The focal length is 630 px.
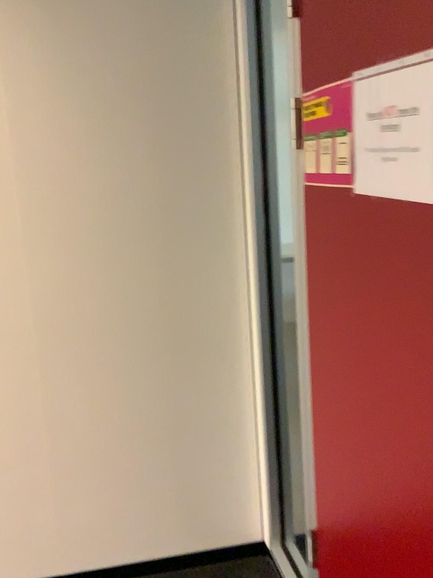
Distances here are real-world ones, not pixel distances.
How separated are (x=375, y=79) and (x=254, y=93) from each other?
904mm

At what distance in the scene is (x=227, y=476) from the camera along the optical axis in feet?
7.55

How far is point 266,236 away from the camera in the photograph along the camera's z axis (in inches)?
82.3

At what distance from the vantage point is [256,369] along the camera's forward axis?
88.0 inches

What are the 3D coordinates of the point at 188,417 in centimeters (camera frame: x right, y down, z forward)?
(-10, 45, 223)

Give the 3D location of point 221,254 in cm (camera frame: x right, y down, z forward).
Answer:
(2, -12, 215)

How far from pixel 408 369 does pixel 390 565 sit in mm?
445

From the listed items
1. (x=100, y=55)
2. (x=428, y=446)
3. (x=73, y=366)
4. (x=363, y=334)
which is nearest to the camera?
(x=428, y=446)

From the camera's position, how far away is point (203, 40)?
6.59 feet

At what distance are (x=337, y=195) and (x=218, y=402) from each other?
109 centimetres

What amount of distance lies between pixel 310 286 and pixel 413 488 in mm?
616

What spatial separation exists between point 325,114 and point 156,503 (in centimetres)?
150

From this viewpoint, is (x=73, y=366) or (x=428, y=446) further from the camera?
(x=73, y=366)

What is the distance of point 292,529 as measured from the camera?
2362 mm

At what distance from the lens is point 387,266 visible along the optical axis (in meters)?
1.15

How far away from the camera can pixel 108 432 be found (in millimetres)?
2181

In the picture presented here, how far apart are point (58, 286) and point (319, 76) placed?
1079 mm

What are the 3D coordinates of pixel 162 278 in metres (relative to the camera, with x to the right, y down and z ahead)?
(-0.18, -0.04, 2.12)

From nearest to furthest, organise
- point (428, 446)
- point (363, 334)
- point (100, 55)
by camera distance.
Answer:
1. point (428, 446)
2. point (363, 334)
3. point (100, 55)

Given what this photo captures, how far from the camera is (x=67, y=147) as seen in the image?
6.50 ft

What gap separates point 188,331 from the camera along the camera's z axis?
2.18 meters

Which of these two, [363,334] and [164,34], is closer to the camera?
[363,334]
